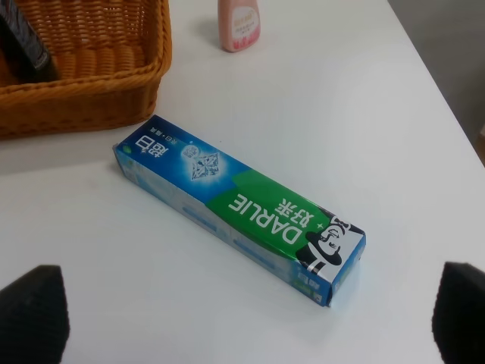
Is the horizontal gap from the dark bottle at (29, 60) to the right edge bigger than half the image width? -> yes
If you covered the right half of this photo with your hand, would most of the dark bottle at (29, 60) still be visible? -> yes
